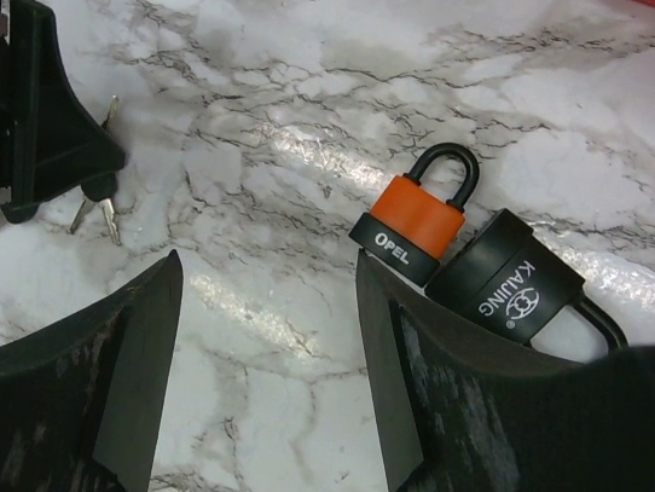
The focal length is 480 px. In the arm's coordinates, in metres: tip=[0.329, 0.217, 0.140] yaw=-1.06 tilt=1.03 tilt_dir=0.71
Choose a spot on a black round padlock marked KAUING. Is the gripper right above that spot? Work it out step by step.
Black round padlock marked KAUING: at (508, 281)
Spot straight below the gripper: (346, 266)
Offset right in the image ~ 0.079 m
Offset up in the image ~ -0.008 m
Image right, in the arm's axes = (cos(yaw), sin(yaw)) = (cos(-1.06), sin(-1.06)) = (0.489, -0.872)
Image up, in the arm's axes = (-sin(yaw), cos(yaw)) = (0.872, 0.489)
Move = offset right * image right + offset up * image up = 0.079 * (0.489, -0.872) + (-0.008) * (0.872, 0.489) = (0.032, -0.073) m
New position = tip + move = (0.329, 0.217) + (0.032, -0.073) = (0.361, 0.144) m
Length of the move = sqrt(0.032**2 + (-0.073)**2) = 0.080 m
Lined up (within 0.02 m)? 0.080 >= 0.02, so no
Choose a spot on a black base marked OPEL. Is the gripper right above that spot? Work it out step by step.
Black base marked OPEL: at (394, 249)
Spot straight below the gripper: (346, 266)
Offset right in the image ~ 0.029 m
Offset up in the image ~ 0.008 m
Image right, in the arm's axes = (cos(yaw), sin(yaw)) = (cos(-1.06), sin(-1.06)) = (0.489, -0.872)
Image up, in the arm's axes = (-sin(yaw), cos(yaw)) = (0.872, 0.489)
Move = offset right * image right + offset up * image up = 0.029 * (0.489, -0.872) + 0.008 * (0.872, 0.489) = (0.021, -0.021) m
New position = tip + move = (0.329, 0.217) + (0.021, -0.021) = (0.350, 0.196) m
Length of the move = sqrt(0.021**2 + (-0.021)**2) = 0.030 m
Lined up (within 0.02 m)? 0.030 >= 0.02, so no
